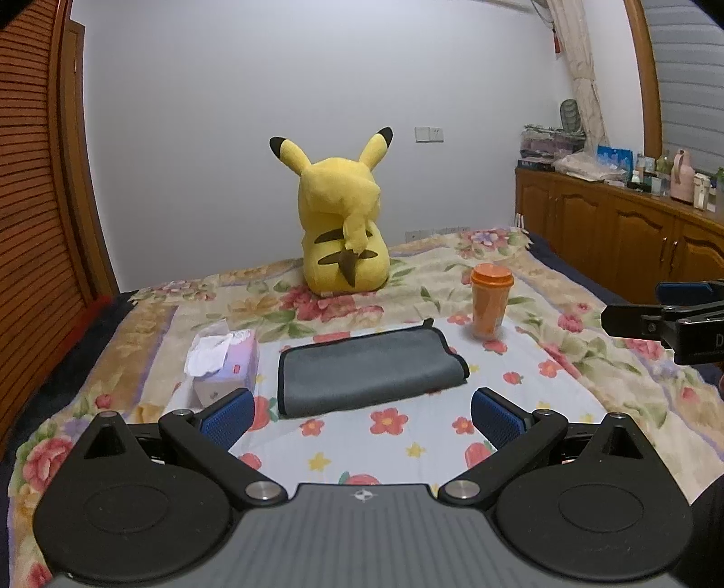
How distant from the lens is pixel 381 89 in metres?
1.513

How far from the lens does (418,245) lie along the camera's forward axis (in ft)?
3.734

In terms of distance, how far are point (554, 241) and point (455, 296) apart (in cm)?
123.3

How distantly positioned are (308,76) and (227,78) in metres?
0.429

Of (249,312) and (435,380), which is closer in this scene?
(435,380)

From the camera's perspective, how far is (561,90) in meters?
1.575

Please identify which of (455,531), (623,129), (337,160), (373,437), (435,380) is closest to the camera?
(455,531)

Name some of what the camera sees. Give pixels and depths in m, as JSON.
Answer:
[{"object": "flowered bedspread", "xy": [389, 452], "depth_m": 0.402}, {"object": "grey towel", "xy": [367, 369], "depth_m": 0.543}, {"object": "orange cup", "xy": [491, 301], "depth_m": 0.573}, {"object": "yellow plush toy", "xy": [344, 217], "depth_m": 0.786}, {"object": "tissue box", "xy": [229, 363], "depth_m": 0.498}]

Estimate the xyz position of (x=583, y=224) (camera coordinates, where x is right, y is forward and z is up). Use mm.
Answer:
(1083, 1382, 440)

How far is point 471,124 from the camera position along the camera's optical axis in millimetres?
1674

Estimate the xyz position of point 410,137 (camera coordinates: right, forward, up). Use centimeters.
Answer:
(24.6, 166.8, 96.5)

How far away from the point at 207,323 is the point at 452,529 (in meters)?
0.852

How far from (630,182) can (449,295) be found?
1220 mm

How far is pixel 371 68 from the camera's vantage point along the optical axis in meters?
1.447

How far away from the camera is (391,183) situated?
1768 millimetres

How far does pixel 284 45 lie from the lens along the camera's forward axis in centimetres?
129.5

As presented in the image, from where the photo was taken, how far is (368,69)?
4.750 ft

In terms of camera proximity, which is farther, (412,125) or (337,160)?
(412,125)
